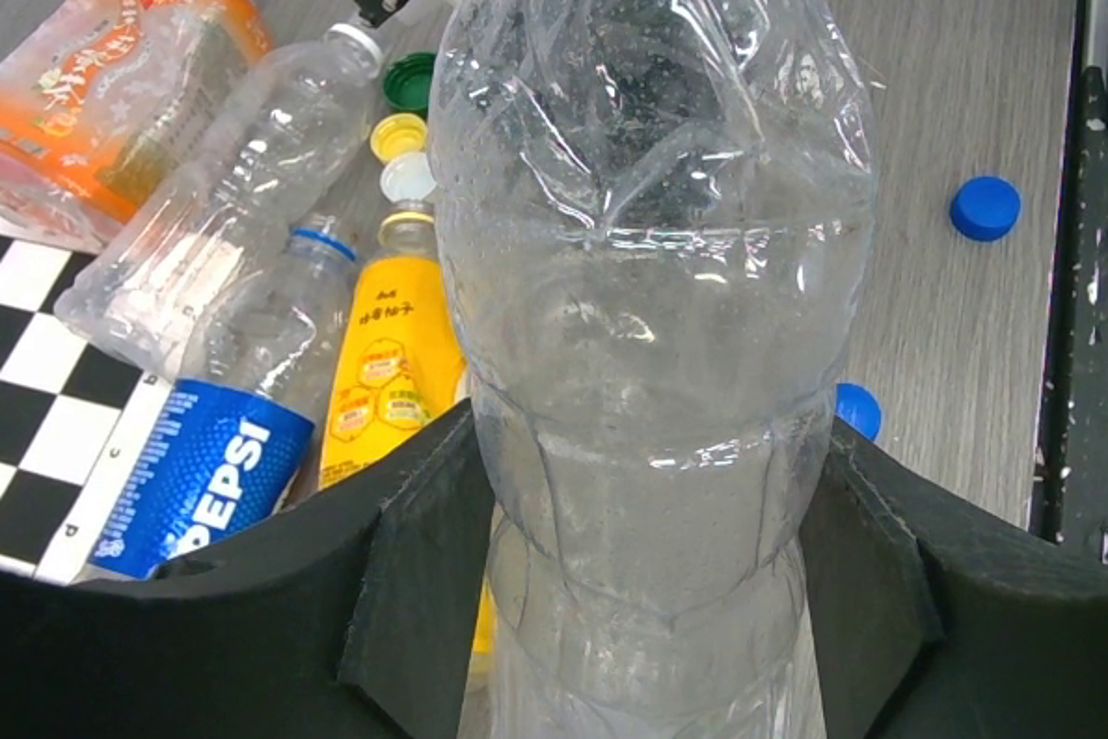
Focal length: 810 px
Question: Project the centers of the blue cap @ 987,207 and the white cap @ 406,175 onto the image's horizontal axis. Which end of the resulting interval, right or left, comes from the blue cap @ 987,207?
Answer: Right.

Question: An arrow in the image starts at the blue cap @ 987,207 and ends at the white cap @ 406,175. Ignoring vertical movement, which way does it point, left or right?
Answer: Left.

